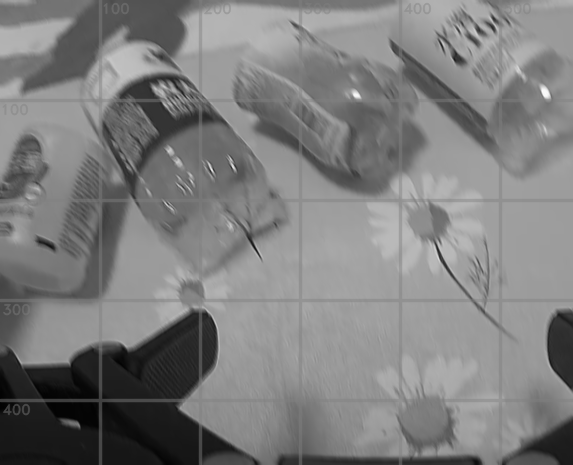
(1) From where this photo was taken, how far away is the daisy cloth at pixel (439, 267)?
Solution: 25cm
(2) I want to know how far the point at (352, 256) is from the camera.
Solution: 26cm
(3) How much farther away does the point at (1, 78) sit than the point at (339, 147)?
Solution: 42cm
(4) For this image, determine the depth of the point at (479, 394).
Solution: 22cm
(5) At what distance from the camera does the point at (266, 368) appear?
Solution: 24cm
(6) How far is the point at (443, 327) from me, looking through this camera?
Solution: 24cm
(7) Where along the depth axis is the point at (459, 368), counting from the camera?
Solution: 23cm
